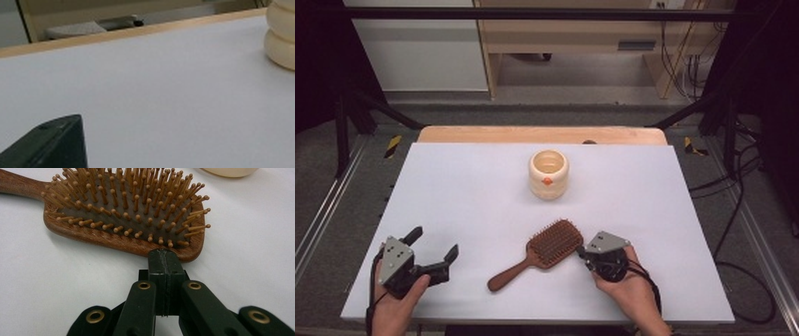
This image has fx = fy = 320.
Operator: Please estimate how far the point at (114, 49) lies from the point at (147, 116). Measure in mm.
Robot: 164
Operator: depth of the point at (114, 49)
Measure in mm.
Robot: 432
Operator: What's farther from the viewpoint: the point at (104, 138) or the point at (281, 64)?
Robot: point at (281, 64)
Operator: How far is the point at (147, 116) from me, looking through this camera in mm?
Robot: 291
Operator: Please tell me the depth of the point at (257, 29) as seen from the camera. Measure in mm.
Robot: 462
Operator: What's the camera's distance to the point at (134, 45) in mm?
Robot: 441
